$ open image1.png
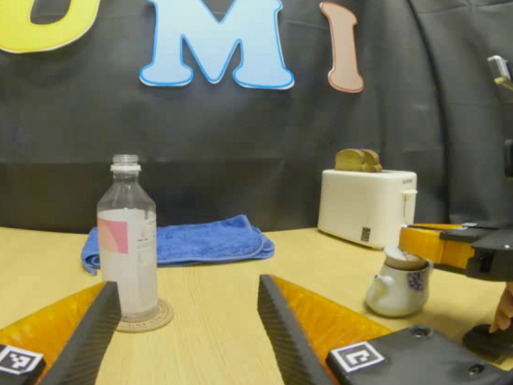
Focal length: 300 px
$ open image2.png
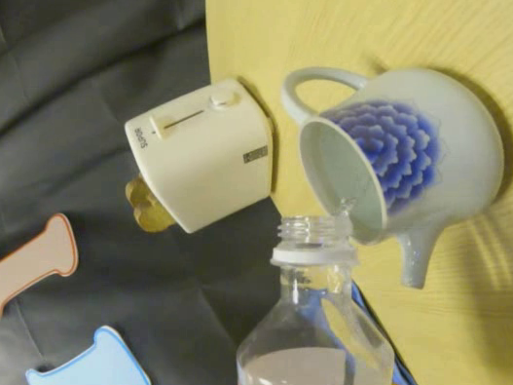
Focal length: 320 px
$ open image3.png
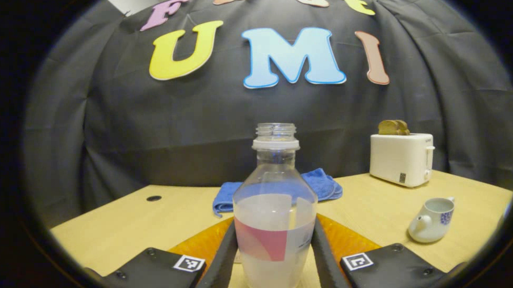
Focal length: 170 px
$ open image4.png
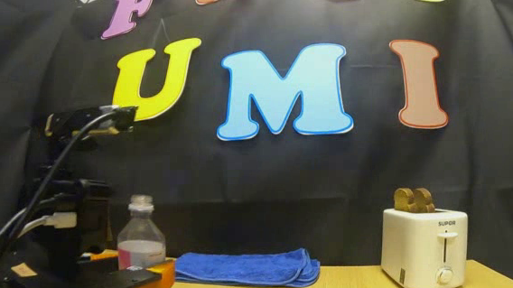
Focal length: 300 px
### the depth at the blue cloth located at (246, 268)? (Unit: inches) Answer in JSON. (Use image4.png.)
{"answer_in": 21.9}

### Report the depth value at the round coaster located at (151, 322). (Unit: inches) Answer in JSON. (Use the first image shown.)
{"answer_in": 11.6}

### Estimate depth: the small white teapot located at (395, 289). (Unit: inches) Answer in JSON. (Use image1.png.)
{"answer_in": 11.9}

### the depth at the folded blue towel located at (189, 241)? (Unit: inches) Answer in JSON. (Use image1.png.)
{"answer_in": 21.3}

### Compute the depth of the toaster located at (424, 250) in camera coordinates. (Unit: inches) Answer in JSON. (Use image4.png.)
{"answer_in": 14.9}

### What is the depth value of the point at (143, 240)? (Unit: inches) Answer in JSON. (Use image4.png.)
{"answer_in": 11.3}

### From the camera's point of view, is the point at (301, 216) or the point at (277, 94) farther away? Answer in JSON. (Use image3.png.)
{"answer": "point at (277, 94)"}

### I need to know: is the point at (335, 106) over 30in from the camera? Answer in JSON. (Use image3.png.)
{"answer": false}

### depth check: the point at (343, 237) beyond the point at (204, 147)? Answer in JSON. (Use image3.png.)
{"answer": false}

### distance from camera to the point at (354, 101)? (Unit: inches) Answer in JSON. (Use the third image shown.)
{"answer_in": 21.1}

